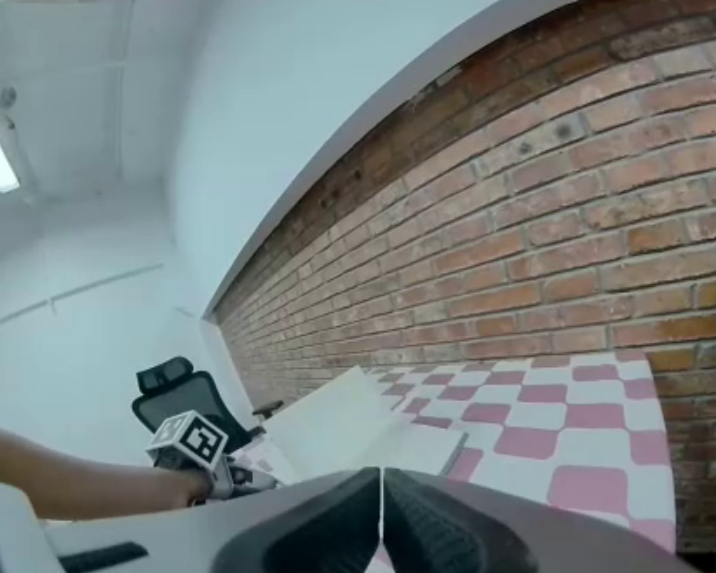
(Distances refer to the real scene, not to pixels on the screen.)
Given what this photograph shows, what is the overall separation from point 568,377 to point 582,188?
35.9cm

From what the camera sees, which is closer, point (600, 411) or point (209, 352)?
point (600, 411)

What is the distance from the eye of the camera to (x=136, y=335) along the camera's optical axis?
2266mm

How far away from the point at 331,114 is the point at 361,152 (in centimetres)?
16.1

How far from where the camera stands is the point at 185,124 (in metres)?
1.659

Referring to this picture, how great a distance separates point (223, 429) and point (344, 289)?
1142 mm

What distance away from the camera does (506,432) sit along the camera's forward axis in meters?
0.311

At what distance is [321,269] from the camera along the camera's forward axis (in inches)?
41.34

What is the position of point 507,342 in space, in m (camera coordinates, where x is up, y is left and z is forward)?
(-0.123, -0.356, 0.558)

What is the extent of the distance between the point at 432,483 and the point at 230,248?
1.483 meters

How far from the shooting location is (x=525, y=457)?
0.247 m

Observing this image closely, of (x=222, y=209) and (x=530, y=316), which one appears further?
(x=222, y=209)

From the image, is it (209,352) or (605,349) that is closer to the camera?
(605,349)

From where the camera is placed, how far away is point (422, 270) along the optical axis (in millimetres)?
707

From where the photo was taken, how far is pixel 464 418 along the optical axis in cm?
39.4

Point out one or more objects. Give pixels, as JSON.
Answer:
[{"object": "notebook", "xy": [342, 408]}]

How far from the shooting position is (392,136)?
27.06 inches

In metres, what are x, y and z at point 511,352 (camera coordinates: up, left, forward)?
(-0.149, -0.367, 0.553)
